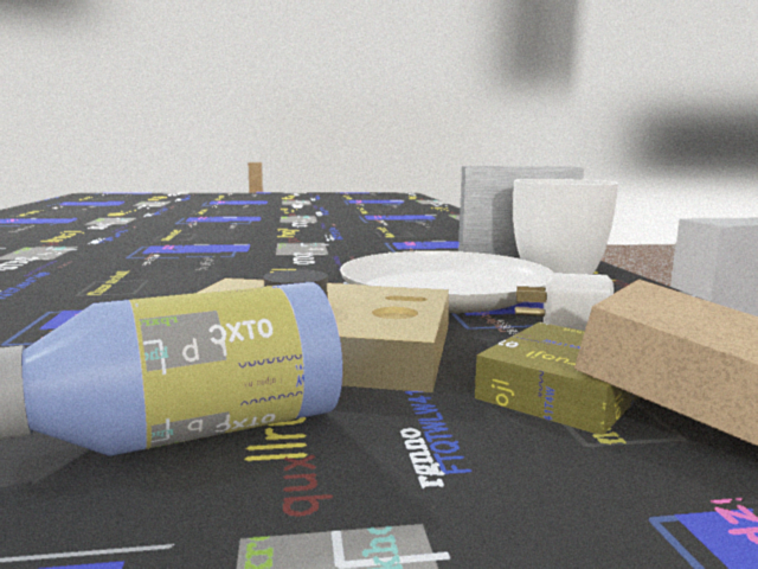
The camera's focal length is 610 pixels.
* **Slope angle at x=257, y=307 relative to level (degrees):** 29°
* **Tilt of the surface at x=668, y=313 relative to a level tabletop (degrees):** 11°
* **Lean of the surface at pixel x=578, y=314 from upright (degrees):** 0°
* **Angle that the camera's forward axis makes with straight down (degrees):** 77°
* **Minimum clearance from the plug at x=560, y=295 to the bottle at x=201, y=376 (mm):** 143 millimeters
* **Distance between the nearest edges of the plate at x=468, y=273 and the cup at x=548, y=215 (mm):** 12 millimeters
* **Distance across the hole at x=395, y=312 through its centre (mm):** 24 millimeters
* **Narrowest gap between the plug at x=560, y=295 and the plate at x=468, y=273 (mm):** 11 millimeters
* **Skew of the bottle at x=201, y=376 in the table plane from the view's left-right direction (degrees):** 27°
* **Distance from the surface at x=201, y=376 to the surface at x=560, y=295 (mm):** 216 millimeters
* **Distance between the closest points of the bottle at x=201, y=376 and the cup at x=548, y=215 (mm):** 269 millimeters
